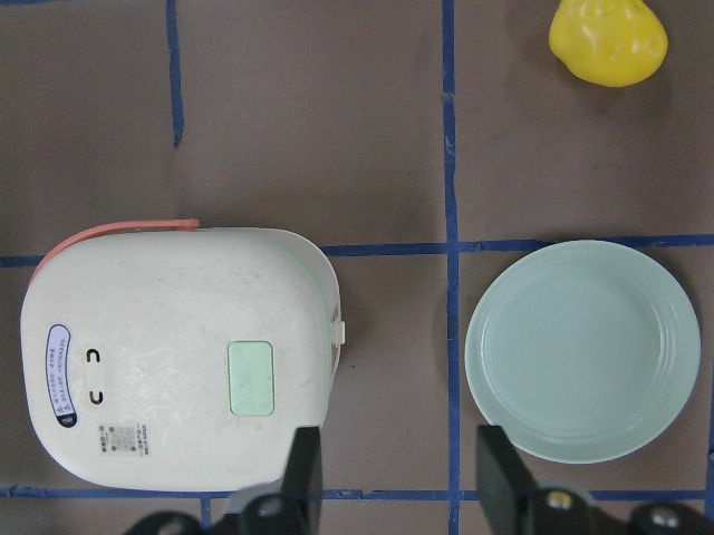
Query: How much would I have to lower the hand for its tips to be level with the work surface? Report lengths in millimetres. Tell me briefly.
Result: The fingertips are 313 millimetres off the work surface.
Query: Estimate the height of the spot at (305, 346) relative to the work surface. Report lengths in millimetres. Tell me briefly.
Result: Relative to the work surface, the height of the spot at (305, 346) is 177 millimetres.
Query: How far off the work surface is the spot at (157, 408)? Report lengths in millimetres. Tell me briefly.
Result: Measured up from the work surface, the spot at (157, 408) is at 186 millimetres.
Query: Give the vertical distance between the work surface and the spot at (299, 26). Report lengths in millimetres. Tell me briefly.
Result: Measured up from the work surface, the spot at (299, 26) is at 0 millimetres.
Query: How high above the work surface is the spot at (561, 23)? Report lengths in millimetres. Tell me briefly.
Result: Relative to the work surface, the height of the spot at (561, 23) is 33 millimetres.
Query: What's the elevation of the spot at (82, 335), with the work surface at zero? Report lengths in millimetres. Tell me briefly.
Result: The spot at (82, 335) is 185 millimetres above the work surface.
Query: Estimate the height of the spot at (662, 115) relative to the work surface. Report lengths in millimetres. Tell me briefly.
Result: The spot at (662, 115) is 0 millimetres above the work surface.
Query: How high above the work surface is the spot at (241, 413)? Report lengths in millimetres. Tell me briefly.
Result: The spot at (241, 413) is 185 millimetres above the work surface.
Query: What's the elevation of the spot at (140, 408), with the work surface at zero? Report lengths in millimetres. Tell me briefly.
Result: Measured up from the work surface, the spot at (140, 408) is at 186 millimetres.
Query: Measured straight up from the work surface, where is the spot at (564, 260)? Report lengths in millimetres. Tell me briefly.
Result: Measured up from the work surface, the spot at (564, 260) is at 16 millimetres.
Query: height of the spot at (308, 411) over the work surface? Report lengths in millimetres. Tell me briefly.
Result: The spot at (308, 411) is 176 millimetres above the work surface.
